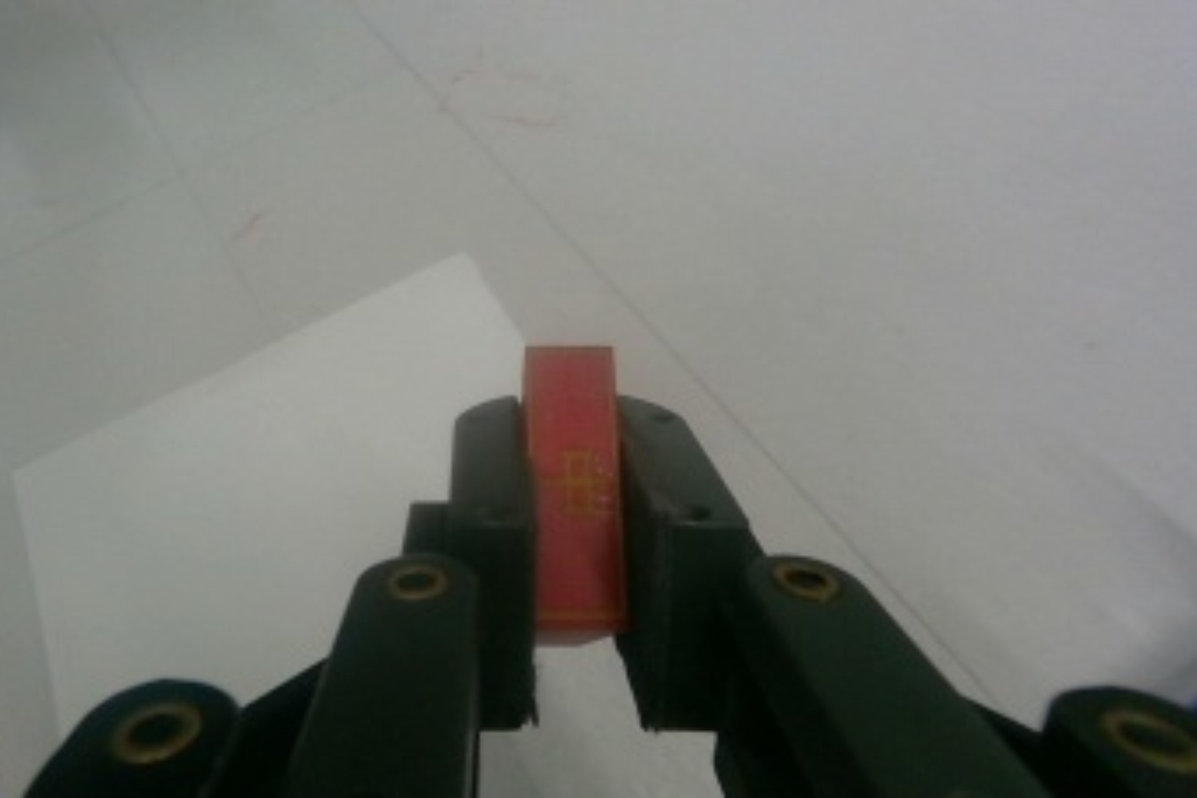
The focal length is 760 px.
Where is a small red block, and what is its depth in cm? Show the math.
Location: (575, 498)
Edge pixels: (566, 349), (584, 639)
Apparent size = √((584 - 566)² + (639 - 349)²) = 291 px
Physical size ≈ 3.6 cm
Distance = focal length × physical size / apparent size = 760 × 3.6 / 291 = 9.4 cm
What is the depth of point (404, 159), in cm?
26.0
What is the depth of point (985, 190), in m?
0.22
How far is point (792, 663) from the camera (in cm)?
6.0
